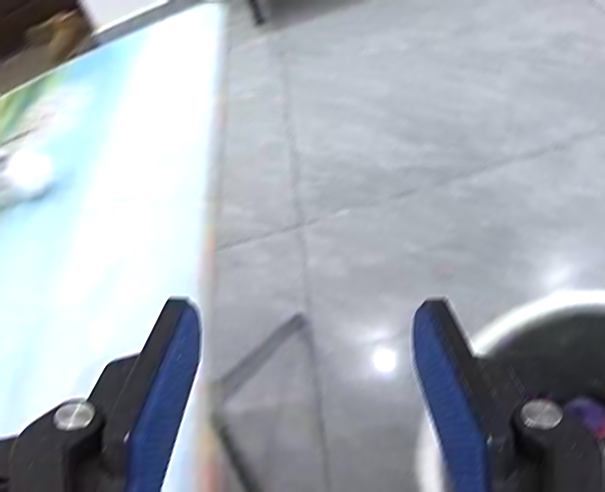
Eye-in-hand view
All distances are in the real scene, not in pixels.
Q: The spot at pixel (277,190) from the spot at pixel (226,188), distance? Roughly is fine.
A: around 0.11m
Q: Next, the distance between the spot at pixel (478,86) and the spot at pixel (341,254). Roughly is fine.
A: around 0.47m
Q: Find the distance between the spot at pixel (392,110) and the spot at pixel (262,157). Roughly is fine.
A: around 0.28m
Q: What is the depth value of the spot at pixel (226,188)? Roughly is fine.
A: around 1.06m
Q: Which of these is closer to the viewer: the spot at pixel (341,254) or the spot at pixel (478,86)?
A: the spot at pixel (341,254)
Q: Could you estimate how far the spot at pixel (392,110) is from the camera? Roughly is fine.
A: around 1.06m
